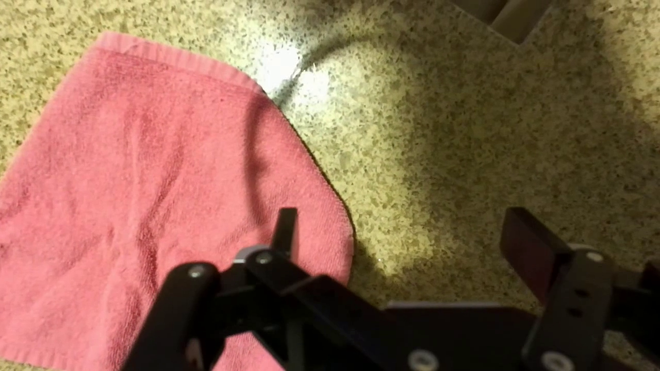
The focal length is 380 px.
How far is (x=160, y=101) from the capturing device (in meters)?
0.281

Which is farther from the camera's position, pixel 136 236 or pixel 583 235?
pixel 136 236

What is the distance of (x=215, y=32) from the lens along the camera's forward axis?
27.7cm

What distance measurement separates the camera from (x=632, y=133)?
0.847 feet

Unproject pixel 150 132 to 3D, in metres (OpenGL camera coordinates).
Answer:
(-0.135, 0.040, -0.281)

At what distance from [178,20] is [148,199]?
135 mm

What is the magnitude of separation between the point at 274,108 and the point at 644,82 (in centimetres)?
25.2

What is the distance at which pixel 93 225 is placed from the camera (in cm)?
29.5

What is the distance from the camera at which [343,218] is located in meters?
0.275

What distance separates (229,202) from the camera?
0.925ft

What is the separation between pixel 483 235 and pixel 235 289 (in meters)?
0.211

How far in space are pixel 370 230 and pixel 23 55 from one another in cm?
29.7

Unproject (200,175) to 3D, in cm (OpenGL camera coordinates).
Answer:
(-9.9, 0.8, -28.4)

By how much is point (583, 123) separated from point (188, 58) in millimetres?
278

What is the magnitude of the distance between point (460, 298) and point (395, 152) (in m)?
0.117

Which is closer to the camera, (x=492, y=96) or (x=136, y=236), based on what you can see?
(x=492, y=96)

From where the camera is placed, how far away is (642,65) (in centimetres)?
25.5

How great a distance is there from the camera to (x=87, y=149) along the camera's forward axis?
0.289m

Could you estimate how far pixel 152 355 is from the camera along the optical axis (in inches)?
3.07

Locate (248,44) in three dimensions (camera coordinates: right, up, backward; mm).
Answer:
(-61, 104, -276)
